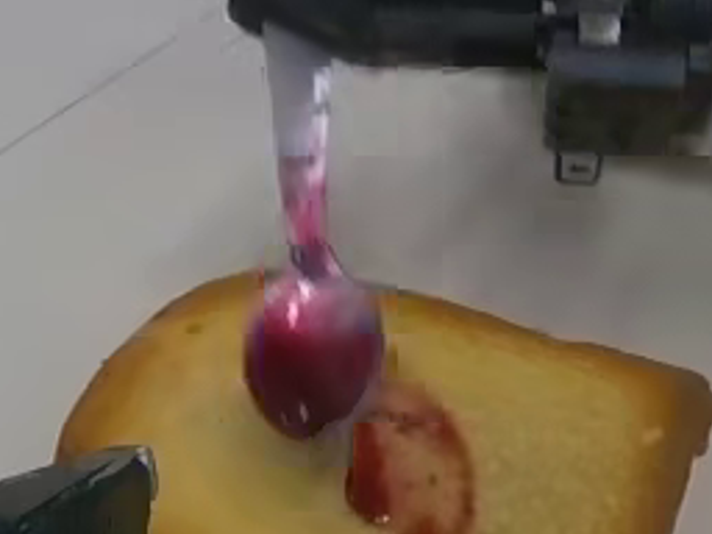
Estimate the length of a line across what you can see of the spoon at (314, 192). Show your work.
Actual size ≈ 8.5 cm
Edges: (314, 48), (314, 435)
Size in the image = 435 − 48 = 387 px
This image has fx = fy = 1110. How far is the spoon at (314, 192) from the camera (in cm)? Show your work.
Depth = focal length × actual size / size in the image = 1110 × 8.5 / 387 = 24.4 cm
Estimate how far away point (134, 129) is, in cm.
36.7
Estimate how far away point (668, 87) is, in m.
0.225
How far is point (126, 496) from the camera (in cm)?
9.9
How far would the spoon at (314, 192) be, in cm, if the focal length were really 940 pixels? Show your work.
Depth = focal length × actual size / size in the image = 940 × 8.5 / 387 = 20.6 cm
